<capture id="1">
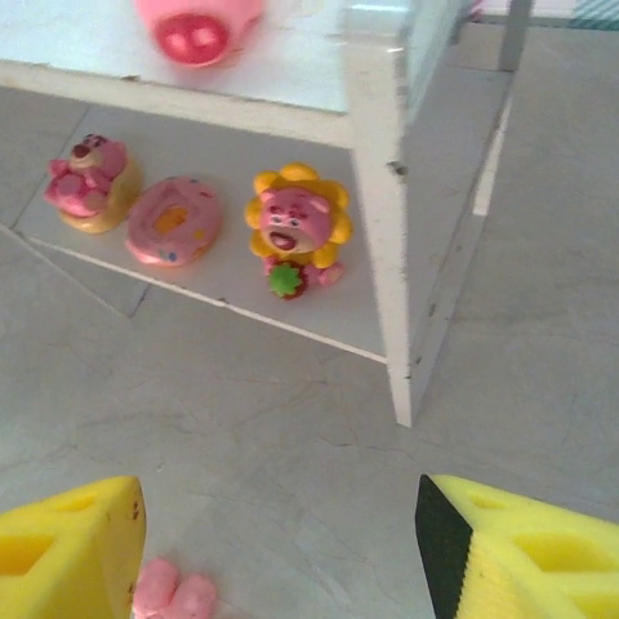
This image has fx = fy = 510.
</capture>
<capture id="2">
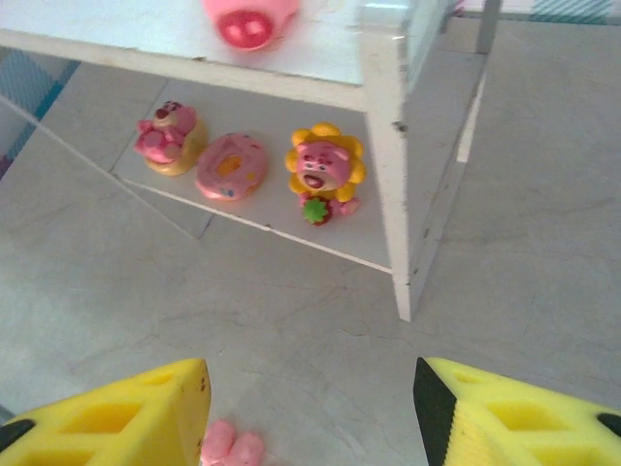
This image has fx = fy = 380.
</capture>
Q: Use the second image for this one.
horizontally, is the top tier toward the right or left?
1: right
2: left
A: 2
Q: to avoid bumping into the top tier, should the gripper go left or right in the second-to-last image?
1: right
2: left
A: 1
